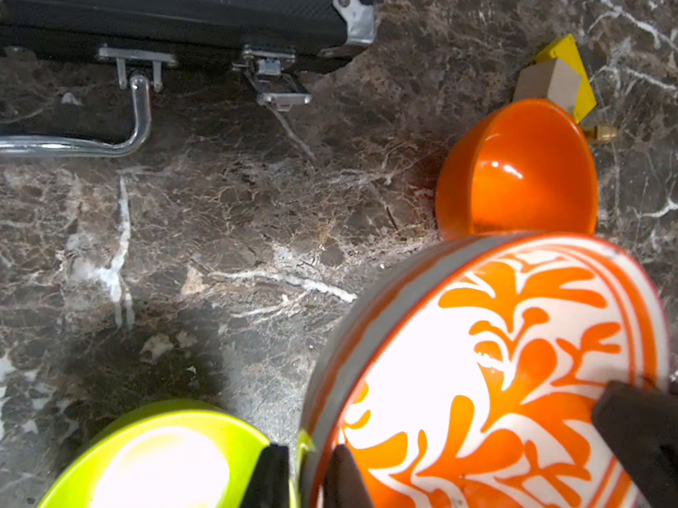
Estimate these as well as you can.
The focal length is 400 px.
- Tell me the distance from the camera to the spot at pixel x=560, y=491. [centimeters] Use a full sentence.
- From where the picture was taken, the spot at pixel x=560, y=491 is about 14 centimetres away.
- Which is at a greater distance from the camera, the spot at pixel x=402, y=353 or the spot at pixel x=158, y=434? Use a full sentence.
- From the camera's viewpoint, the farther of the spot at pixel x=402, y=353 and the spot at pixel x=158, y=434 is the spot at pixel x=158, y=434.
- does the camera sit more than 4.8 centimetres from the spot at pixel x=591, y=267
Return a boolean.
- true
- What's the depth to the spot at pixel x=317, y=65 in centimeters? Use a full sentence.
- The spot at pixel x=317, y=65 sits 20 centimetres from the camera.
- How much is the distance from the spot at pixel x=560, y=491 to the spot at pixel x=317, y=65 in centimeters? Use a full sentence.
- A straight line from the spot at pixel x=560, y=491 to the spot at pixel x=317, y=65 would be 19 centimetres long.
